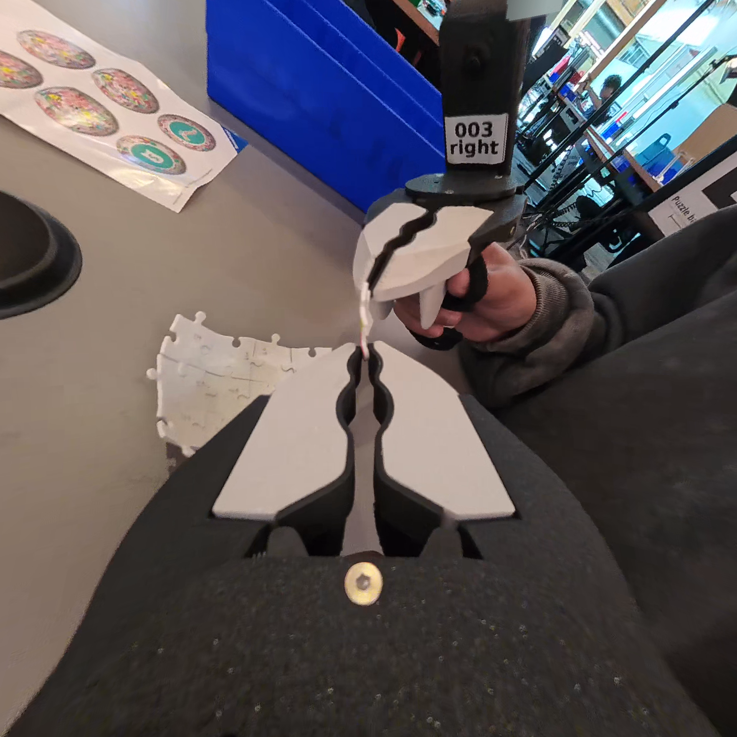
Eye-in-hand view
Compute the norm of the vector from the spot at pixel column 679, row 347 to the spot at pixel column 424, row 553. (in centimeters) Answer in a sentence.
The distance separating the spot at pixel column 679, row 347 and the spot at pixel column 424, row 553 is roughly 29.4 cm.

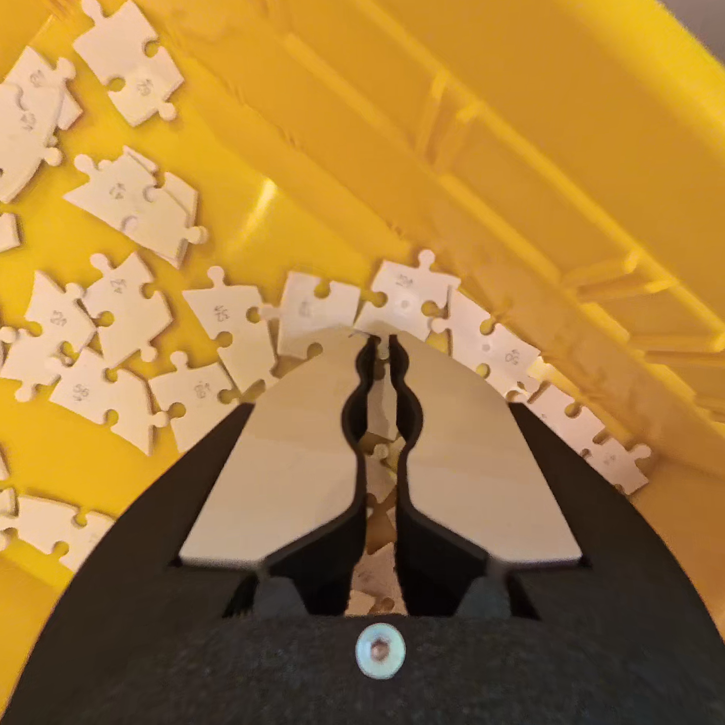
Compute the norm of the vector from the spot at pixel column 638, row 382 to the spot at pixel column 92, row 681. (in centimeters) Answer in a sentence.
The distance separating the spot at pixel column 638, row 382 and the spot at pixel column 92, row 681 is roughly 13.0 cm.

